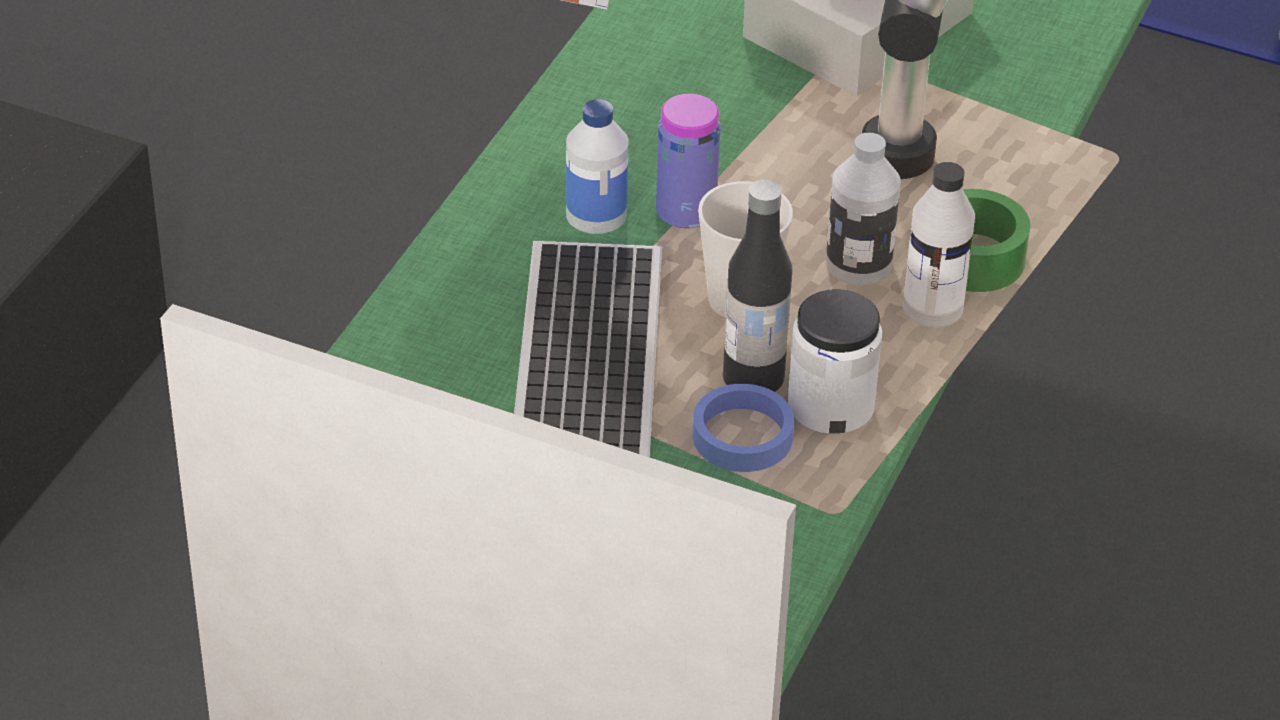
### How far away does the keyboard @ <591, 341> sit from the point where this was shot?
281 centimeters

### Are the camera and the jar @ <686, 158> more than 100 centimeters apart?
yes

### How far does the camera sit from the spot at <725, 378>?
279 centimeters

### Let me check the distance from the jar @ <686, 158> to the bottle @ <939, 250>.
28 centimeters

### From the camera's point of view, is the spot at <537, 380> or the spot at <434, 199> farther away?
the spot at <434, 199>

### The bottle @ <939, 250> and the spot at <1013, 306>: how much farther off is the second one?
134 centimeters

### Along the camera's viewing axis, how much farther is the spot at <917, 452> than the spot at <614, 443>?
121 centimeters

